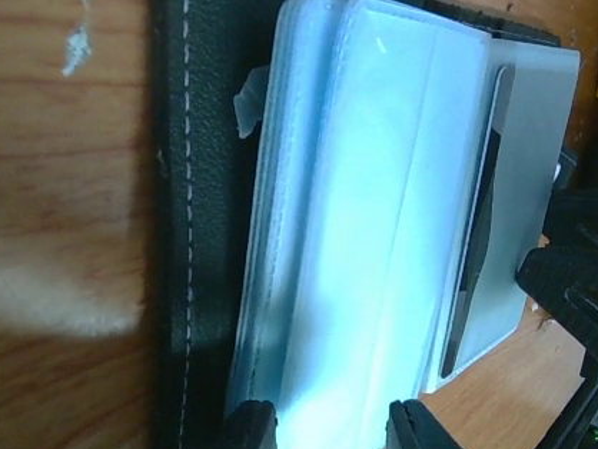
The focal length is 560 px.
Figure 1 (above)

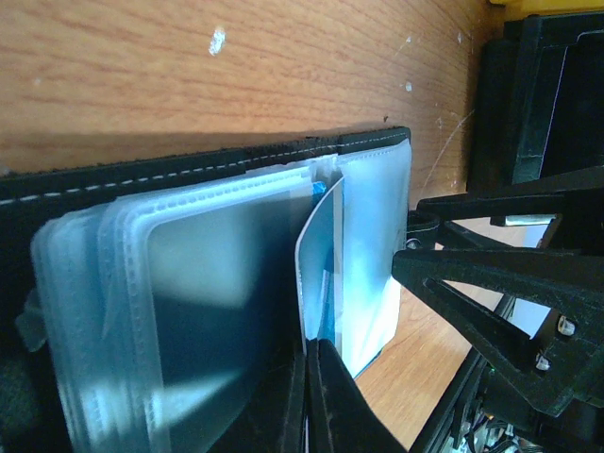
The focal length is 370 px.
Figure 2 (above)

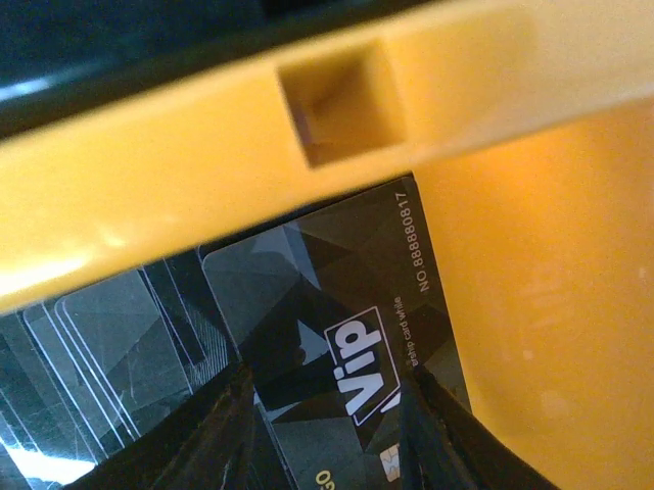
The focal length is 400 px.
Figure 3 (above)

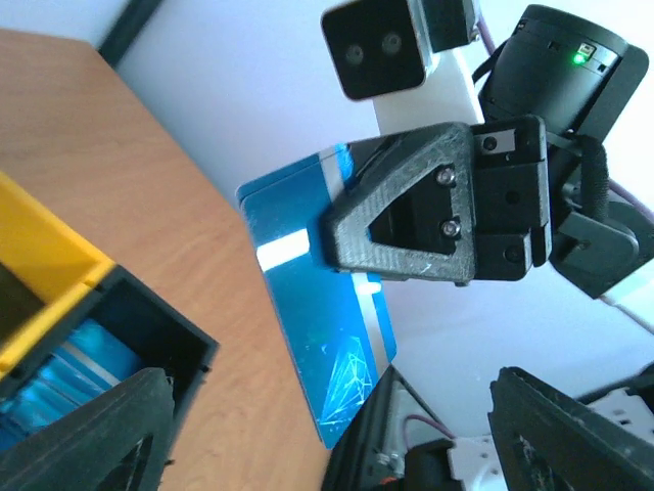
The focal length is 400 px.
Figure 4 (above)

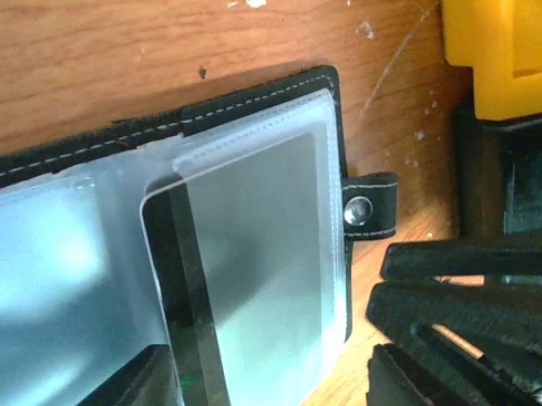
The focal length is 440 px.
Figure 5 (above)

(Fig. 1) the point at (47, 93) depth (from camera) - 6.2 centimeters.
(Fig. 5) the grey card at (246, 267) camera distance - 11.0 centimeters.
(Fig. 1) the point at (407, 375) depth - 13.0 centimeters.
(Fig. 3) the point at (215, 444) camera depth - 6.5 centimeters.
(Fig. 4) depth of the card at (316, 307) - 11.9 centimeters.
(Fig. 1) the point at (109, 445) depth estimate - 8.2 centimeters.
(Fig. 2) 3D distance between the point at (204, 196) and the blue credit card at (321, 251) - 4.9 centimeters.
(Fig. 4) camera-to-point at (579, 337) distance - 66.7 centimeters.
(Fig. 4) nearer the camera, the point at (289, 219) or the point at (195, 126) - The point at (289, 219).
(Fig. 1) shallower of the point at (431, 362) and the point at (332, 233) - The point at (332, 233).
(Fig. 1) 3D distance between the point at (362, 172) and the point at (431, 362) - 7.5 centimeters.
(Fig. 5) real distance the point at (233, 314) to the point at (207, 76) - 5.9 centimeters.
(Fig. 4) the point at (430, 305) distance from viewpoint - 71.9 centimeters.
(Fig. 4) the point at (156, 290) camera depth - 46.3 centimeters.
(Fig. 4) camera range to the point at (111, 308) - 36.3 centimeters.
